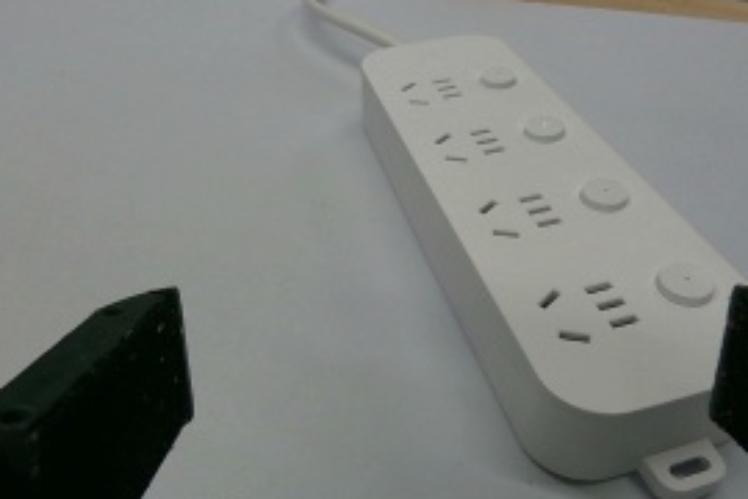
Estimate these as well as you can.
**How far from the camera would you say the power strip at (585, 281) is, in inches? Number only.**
6.5

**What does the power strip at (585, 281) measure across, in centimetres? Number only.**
7.2

